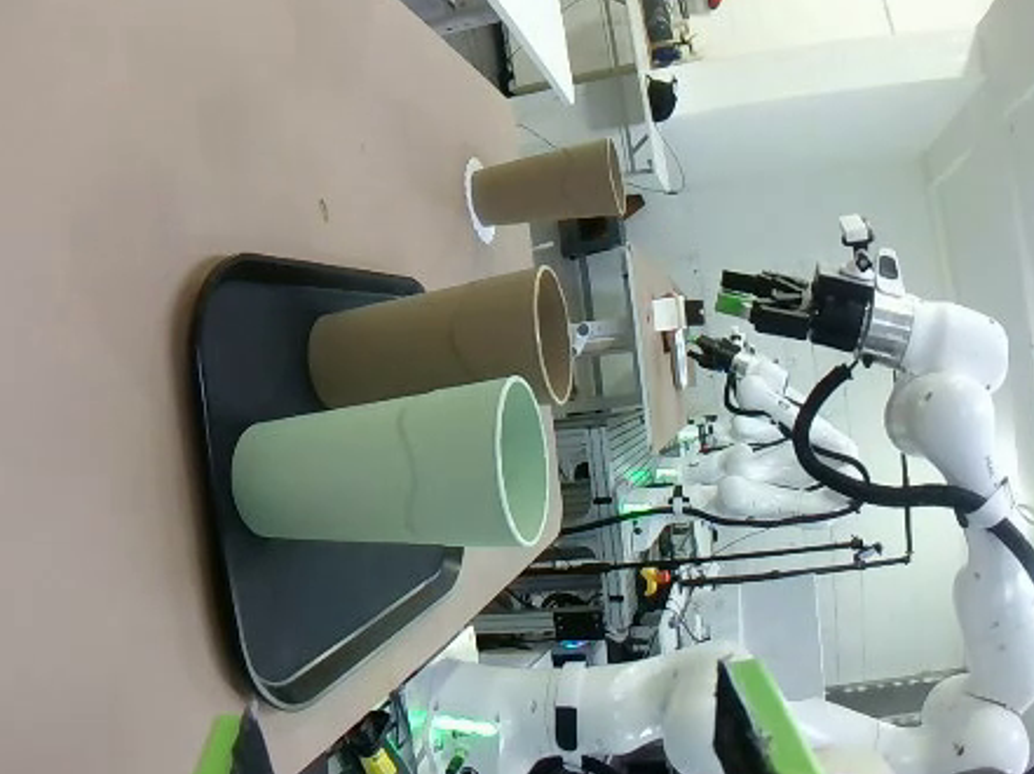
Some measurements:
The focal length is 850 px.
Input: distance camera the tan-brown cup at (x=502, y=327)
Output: about 47.9 cm
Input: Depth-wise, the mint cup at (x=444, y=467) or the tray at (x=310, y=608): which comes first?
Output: the mint cup
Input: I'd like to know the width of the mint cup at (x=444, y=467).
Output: about 6.9 cm
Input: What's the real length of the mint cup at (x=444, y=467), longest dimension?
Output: about 16.9 cm
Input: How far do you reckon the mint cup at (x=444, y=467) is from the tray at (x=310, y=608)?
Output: about 19.6 cm
